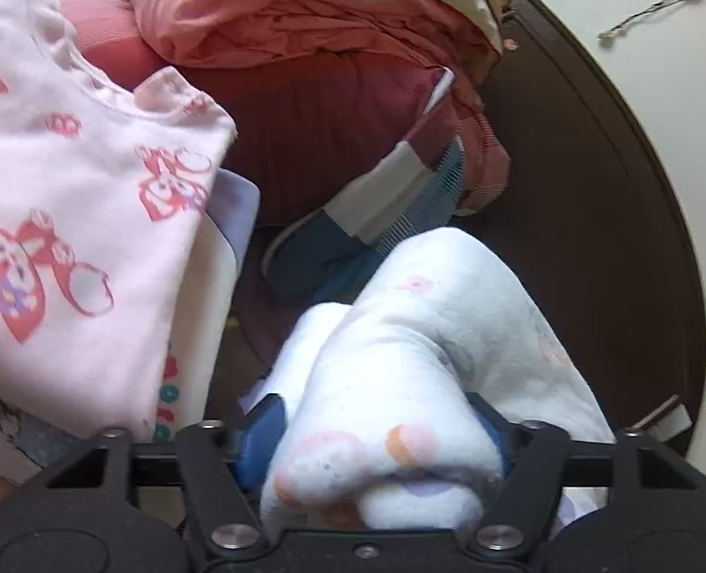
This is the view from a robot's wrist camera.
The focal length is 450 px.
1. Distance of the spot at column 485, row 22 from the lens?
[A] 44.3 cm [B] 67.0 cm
[A]
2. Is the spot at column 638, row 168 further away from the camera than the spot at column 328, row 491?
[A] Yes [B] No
[A]
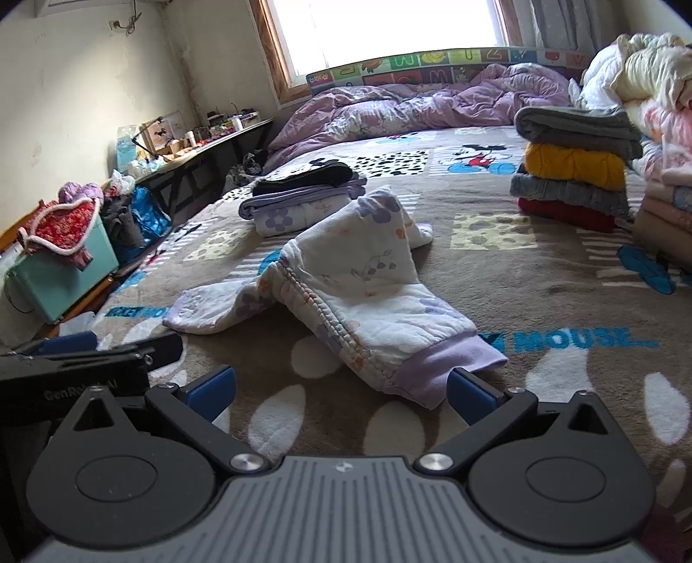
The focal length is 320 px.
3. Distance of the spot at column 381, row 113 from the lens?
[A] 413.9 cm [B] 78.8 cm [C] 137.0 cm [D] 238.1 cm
[C]
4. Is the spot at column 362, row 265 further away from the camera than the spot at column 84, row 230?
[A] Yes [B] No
[B]
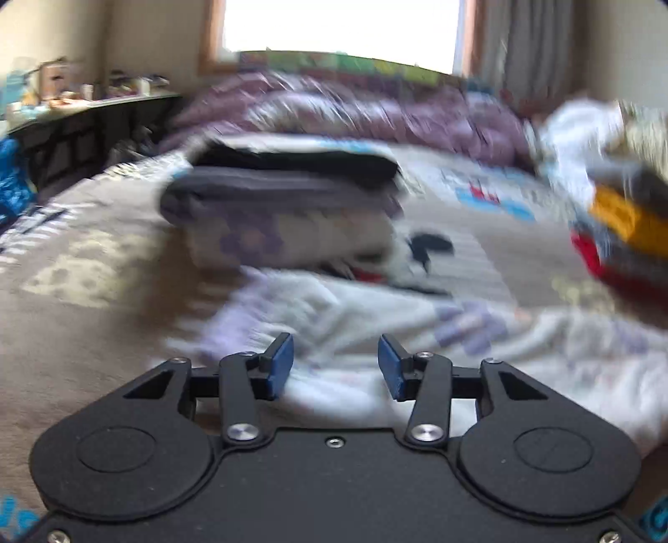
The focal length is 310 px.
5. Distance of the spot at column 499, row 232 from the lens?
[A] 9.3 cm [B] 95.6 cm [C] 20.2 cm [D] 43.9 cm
[D]
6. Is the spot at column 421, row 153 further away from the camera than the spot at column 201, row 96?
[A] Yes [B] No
[B]
